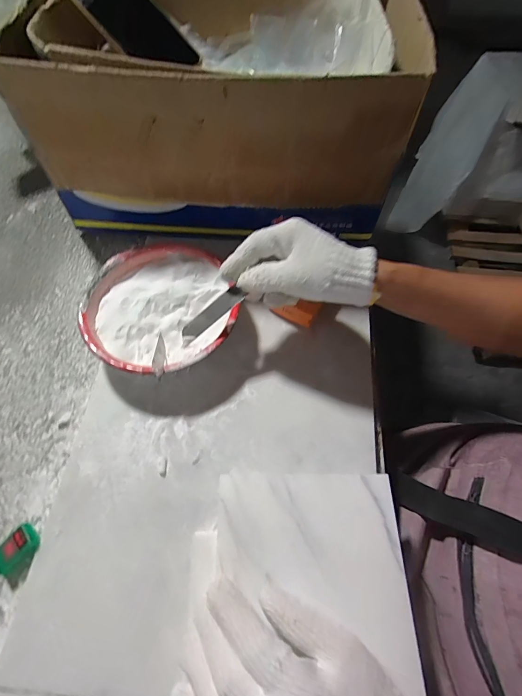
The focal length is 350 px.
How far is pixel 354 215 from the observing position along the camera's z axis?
1.420ft

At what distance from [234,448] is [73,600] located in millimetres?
181

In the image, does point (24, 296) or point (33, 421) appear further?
point (24, 296)

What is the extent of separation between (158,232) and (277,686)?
0.48m

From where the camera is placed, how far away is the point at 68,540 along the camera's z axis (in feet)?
1.01

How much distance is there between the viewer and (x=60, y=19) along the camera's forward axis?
404mm

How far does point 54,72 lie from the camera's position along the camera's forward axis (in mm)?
306

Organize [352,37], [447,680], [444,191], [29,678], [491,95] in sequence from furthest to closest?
[444,191], [491,95], [352,37], [447,680], [29,678]

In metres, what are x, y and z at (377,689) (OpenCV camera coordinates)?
(0.073, 0.214, 0.216)

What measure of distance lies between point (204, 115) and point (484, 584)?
47.9 cm

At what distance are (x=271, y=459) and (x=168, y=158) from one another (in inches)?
13.07

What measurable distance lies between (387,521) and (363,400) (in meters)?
0.12

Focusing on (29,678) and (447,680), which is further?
(447,680)

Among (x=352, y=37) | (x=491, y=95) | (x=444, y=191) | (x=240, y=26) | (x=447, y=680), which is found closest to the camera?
(x=447, y=680)

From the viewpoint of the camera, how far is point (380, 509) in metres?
0.30

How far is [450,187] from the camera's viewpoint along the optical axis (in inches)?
48.84

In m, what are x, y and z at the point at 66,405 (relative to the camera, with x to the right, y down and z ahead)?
(-0.214, 0.063, 0.379)

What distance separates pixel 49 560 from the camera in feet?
0.99

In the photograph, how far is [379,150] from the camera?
0.35 meters

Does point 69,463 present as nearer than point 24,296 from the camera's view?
Yes

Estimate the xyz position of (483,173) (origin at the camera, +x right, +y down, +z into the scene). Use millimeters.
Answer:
(724, -568, 1130)

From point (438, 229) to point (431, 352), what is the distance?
0.98 meters

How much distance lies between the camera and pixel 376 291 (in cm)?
30.3
